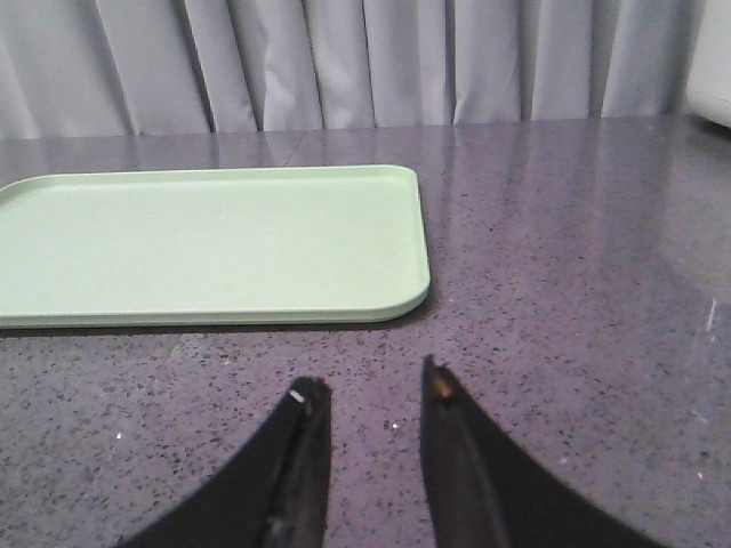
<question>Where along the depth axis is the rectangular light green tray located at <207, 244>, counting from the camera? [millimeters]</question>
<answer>~403 mm.</answer>
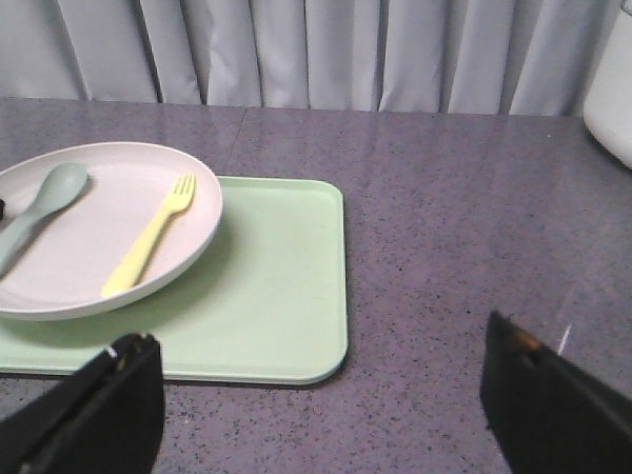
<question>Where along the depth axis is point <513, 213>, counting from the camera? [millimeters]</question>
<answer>~540 mm.</answer>
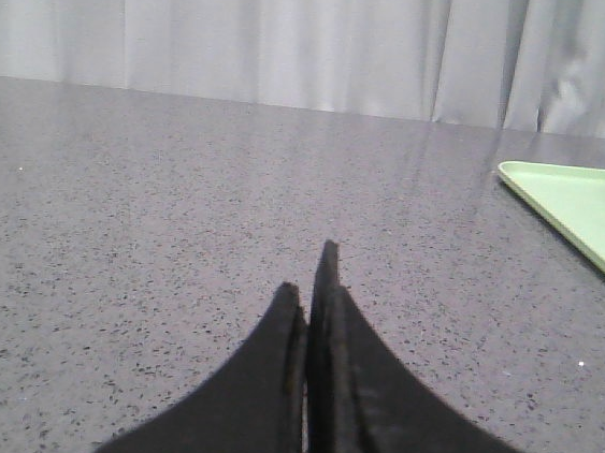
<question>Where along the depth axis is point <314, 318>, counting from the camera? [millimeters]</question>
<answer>~118 mm.</answer>
